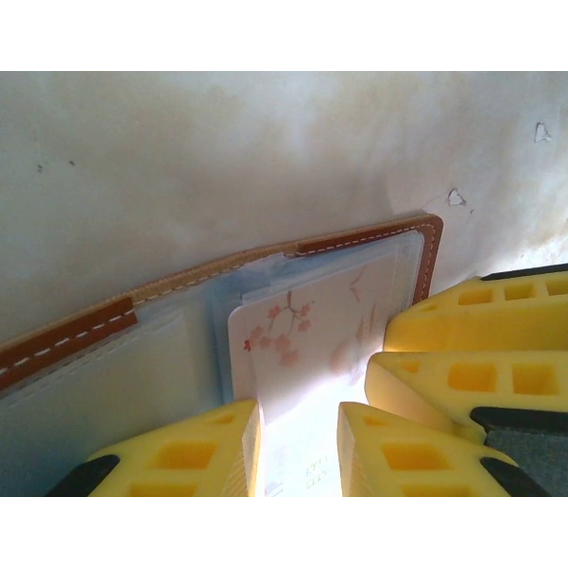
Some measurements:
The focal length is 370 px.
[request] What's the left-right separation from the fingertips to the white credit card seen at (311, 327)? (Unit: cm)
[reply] right 0.3
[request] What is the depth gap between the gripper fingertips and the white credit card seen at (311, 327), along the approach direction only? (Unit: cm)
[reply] 1.5
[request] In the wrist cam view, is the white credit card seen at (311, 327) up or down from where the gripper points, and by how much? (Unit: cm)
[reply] up 1.8
